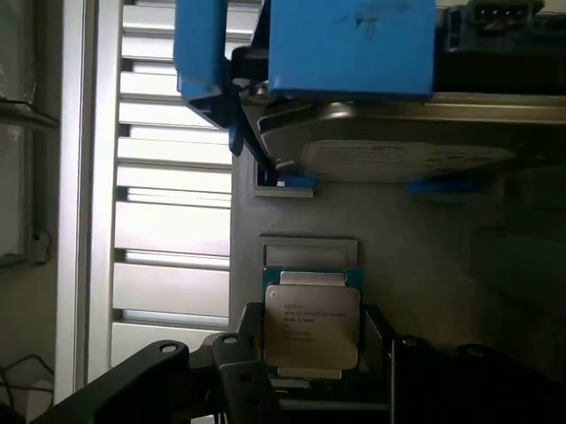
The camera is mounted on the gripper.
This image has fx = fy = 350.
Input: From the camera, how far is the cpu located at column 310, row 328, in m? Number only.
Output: 0.14
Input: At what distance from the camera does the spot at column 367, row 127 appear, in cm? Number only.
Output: 7
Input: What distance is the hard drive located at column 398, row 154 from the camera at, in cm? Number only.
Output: 10
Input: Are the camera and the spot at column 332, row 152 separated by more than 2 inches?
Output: Yep.
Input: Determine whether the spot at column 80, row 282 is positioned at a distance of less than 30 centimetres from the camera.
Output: Yep.
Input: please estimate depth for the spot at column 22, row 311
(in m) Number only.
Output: 1.10
